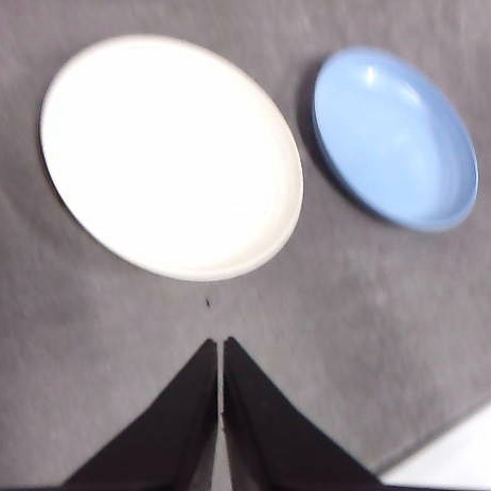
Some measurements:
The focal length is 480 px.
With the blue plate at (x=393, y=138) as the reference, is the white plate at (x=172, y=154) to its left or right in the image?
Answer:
left
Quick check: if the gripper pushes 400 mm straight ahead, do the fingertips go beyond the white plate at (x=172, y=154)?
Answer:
yes
